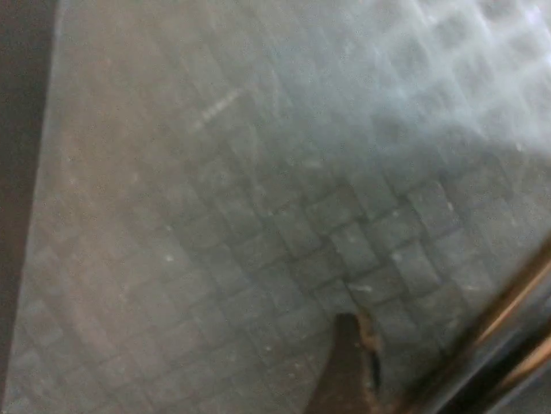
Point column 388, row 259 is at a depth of 12.1 cm.
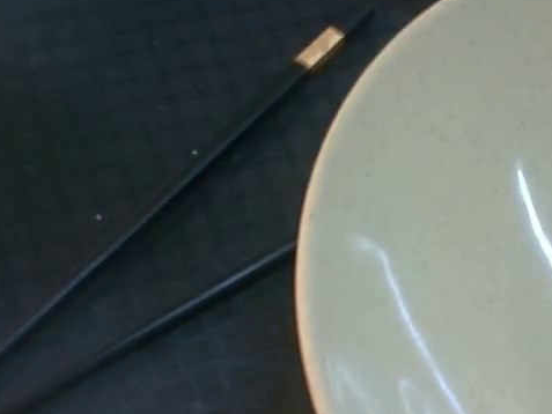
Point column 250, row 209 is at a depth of 33.3 cm.
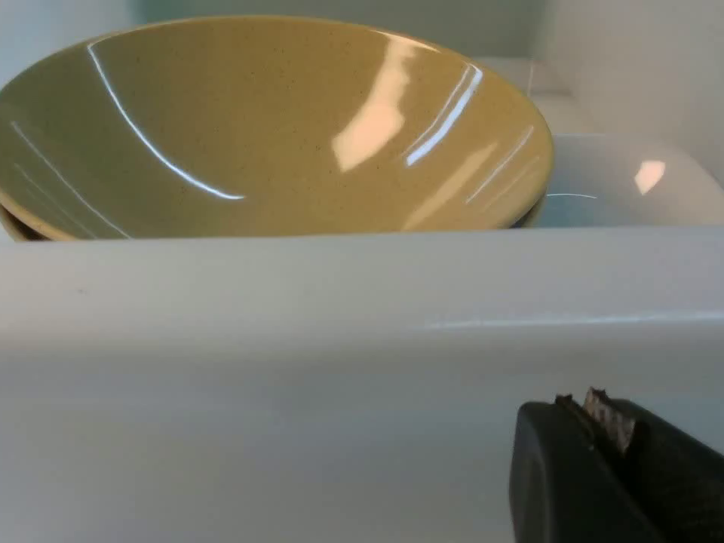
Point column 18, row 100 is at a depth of 26.9 cm.
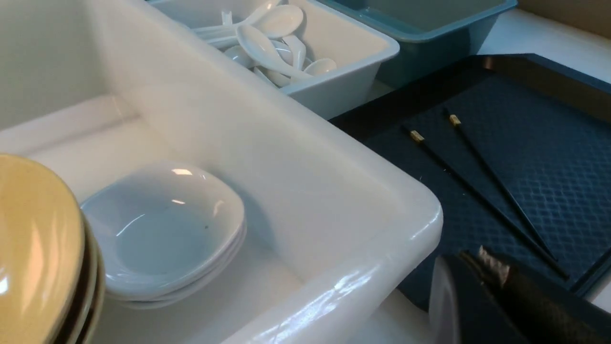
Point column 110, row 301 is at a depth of 34.1 cm.
